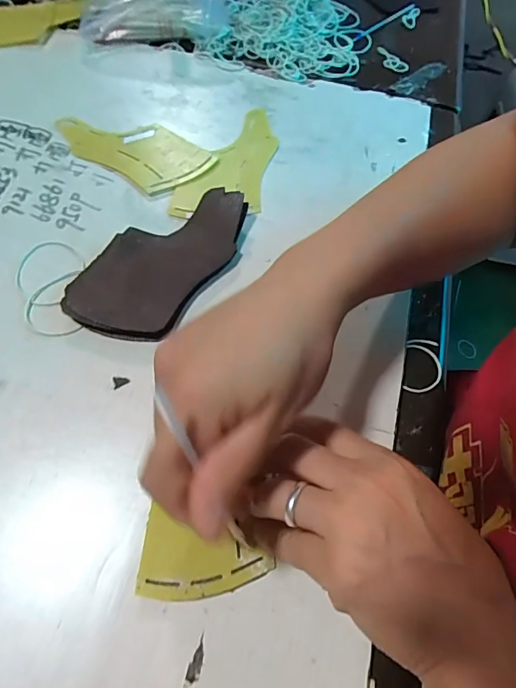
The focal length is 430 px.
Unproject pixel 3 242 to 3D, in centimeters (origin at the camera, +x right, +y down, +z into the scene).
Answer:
(-20.5, -8.1, 34.6)

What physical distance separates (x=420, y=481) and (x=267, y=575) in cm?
10.0

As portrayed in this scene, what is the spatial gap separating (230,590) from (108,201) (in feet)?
1.007

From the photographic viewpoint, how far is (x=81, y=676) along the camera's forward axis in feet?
0.700

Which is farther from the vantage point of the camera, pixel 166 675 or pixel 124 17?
pixel 124 17

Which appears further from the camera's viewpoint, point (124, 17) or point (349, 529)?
point (124, 17)

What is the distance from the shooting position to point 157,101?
431 mm

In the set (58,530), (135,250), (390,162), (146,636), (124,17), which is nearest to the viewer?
(146,636)

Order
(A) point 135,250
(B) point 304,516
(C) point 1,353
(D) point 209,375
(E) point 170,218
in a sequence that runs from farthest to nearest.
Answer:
(E) point 170,218
(A) point 135,250
(C) point 1,353
(B) point 304,516
(D) point 209,375

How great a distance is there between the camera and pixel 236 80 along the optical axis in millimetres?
451

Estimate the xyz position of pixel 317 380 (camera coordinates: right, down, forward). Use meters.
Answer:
(0.026, 0.016, 0.191)

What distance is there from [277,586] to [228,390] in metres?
0.133

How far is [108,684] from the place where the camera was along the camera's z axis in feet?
0.695

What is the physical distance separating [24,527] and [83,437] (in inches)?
2.26

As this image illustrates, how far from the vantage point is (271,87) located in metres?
0.451

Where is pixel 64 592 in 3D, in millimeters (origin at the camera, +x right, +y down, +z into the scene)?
(-104, 134, 231)

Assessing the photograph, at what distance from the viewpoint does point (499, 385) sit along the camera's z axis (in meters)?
0.225

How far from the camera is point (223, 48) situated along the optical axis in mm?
482

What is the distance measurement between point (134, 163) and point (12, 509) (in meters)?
0.292

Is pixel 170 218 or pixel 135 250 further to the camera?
pixel 170 218

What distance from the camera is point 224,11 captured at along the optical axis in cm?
48.9

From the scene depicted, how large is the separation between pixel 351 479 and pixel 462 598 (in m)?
0.062

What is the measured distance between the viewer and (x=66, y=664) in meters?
0.215
